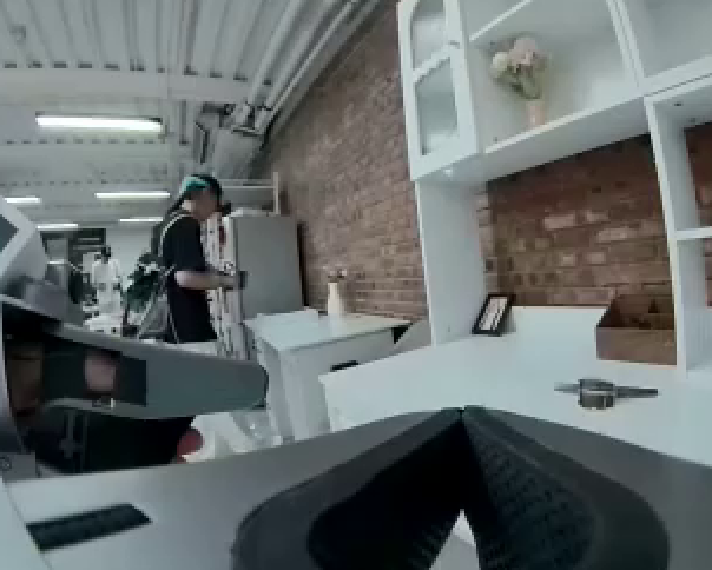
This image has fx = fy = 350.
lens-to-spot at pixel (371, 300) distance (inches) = 82.2
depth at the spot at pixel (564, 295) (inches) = 37.5
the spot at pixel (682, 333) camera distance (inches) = 16.9
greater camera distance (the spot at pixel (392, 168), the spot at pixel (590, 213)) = spot at pixel (392, 168)
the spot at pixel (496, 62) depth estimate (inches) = 29.4
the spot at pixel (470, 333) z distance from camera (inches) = 44.7
